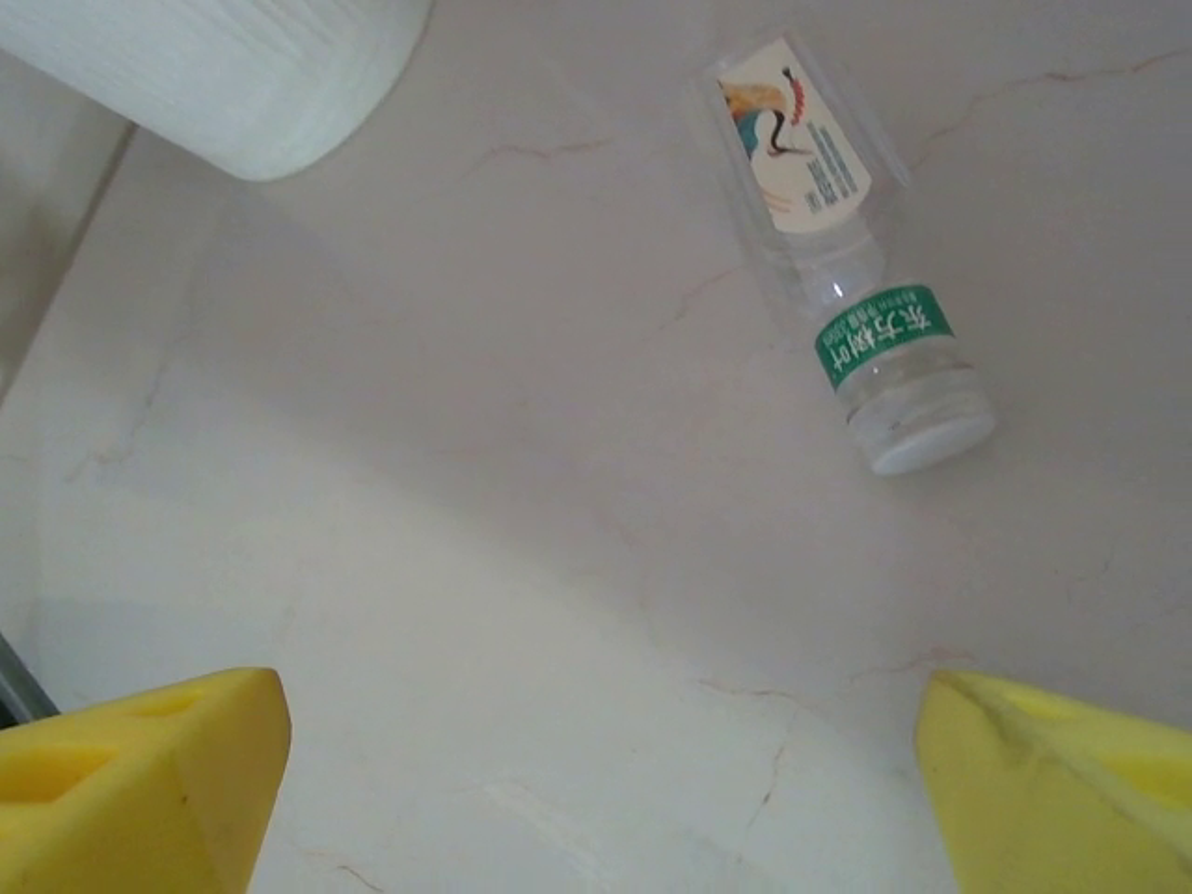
[request] Camera distance of the bird-printed label at x=812, y=177?
[reply] 9.2 inches
[request] Edge to edge, how wide is the bird-printed label at x=812, y=177?
[reply] 1.2 inches
